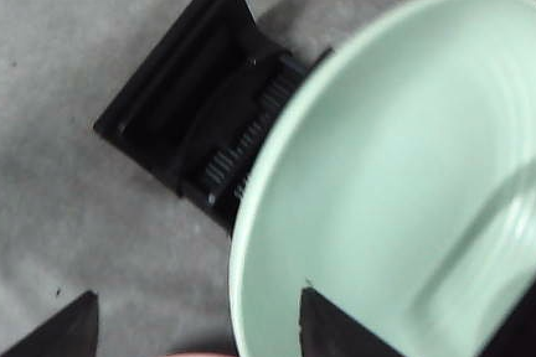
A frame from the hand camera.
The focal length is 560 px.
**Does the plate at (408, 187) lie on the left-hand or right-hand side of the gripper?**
My answer: right.

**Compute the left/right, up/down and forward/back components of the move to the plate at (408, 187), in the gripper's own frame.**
Move 9.7 cm right, 2.7 cm down and 13.3 cm forward.

